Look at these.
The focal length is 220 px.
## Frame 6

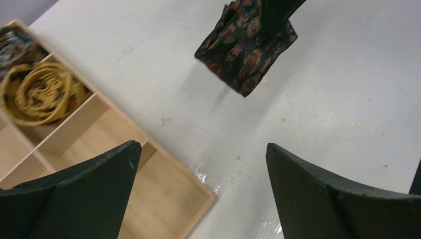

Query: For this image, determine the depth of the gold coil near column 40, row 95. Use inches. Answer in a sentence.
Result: In this image, the depth of the gold coil near column 40, row 95 is roughly 12.3 in.
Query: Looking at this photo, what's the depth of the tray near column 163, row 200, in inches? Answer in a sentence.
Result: The depth of the tray near column 163, row 200 is 11.8 in.
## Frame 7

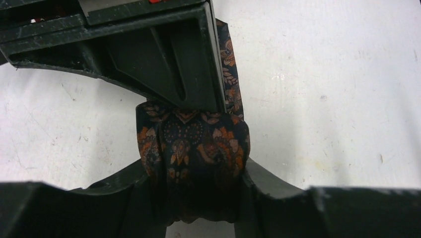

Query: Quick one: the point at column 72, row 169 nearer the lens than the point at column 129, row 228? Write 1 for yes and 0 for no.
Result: 0
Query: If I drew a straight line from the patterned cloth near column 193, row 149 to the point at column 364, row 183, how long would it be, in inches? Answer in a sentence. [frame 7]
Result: The patterned cloth near column 193, row 149 and the point at column 364, row 183 sit about 5.0 in from each other.
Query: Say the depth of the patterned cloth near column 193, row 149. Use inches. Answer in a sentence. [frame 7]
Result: From where the picture was taken, the patterned cloth near column 193, row 149 is about 3.7 in away.
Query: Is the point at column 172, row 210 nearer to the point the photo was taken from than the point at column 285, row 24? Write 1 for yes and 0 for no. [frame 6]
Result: 0
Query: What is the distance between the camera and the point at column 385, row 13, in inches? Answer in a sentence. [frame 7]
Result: The distance from the camera to the point at column 385, row 13 is 7.5 in.
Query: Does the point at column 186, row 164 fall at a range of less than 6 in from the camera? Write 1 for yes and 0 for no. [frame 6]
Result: 0
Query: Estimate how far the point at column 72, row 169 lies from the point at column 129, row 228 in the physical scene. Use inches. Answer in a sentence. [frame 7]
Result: The distance separating the point at column 129, row 228 and the point at column 72, row 169 is roughly 4.6 in.
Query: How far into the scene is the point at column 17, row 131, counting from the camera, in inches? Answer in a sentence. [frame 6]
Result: The distance from the camera to the point at column 17, row 131 is 11.4 in.
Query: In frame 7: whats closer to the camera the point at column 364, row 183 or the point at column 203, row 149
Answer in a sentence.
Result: Of the point at column 364, row 183 and the point at column 203, row 149, nearest the camera position is the point at column 203, row 149.
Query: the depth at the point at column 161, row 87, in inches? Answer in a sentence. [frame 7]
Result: Measured from the camera, the point at column 161, row 87 is 4.3 in away.
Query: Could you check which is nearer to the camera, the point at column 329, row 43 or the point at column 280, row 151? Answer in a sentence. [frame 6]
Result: Of the point at column 280, row 151 and the point at column 329, row 43, the one nearer the lens is the point at column 280, row 151.
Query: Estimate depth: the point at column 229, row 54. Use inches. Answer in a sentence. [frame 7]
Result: Relative to the camera, the point at column 229, row 54 sits at a depth of 5.5 in.
